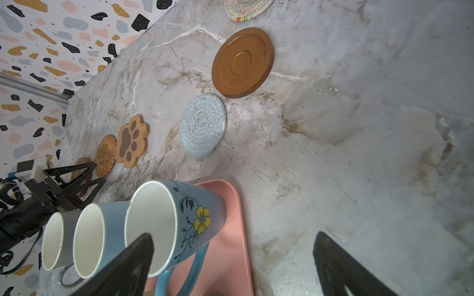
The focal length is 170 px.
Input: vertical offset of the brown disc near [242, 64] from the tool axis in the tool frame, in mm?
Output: Move the gripper 78 mm up.
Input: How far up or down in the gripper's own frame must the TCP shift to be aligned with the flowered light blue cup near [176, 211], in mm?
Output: The gripper should go 27 mm down.
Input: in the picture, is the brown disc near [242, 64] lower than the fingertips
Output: No.
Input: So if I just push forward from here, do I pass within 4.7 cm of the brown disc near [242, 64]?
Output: No.
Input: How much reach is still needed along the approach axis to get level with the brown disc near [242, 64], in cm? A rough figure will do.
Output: 23 cm or so.
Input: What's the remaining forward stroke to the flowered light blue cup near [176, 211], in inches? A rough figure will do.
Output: Around 2 in forward.
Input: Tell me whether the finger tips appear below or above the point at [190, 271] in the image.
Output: The finger tips appear above the point at [190, 271] in the image.
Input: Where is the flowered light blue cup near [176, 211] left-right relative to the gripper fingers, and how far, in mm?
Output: Something like 48 mm left.
